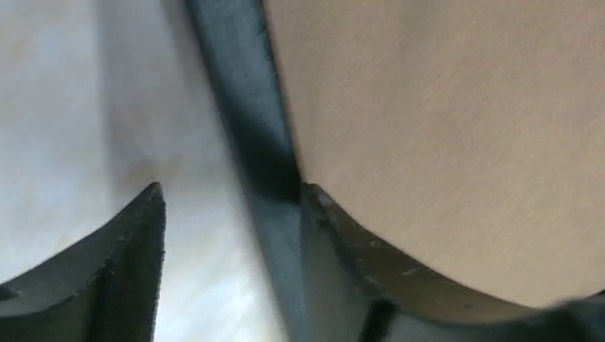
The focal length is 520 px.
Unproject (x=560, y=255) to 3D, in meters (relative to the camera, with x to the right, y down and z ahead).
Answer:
(0.113, 0.037, 0.250)

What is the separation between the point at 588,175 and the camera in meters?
0.228

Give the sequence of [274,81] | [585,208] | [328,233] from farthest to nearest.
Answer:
1. [585,208]
2. [274,81]
3. [328,233]

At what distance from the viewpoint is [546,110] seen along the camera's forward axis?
7.77 inches

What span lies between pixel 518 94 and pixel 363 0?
7.5cm

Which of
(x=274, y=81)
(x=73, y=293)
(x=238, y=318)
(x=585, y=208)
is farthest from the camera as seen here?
(x=585, y=208)

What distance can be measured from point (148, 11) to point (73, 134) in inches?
1.47

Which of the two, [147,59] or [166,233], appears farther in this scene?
[166,233]

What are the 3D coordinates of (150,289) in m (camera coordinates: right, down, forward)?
(-0.035, 0.028, 0.120)

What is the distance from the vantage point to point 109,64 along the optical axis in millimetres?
123

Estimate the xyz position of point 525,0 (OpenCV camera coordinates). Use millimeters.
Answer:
(68, -53, 167)

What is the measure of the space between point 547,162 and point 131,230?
0.550 feet

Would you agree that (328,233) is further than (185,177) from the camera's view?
No

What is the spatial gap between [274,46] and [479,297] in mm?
81

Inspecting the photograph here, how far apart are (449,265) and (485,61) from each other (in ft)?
0.277

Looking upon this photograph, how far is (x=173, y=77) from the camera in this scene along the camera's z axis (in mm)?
132

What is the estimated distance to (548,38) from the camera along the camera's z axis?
180 millimetres

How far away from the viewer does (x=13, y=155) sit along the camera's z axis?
0.124 metres

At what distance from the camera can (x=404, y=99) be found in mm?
162

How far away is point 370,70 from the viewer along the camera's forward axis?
0.151 m

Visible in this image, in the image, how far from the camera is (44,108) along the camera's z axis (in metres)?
0.121

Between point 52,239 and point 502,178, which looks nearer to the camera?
point 52,239

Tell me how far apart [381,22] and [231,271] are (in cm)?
9.2
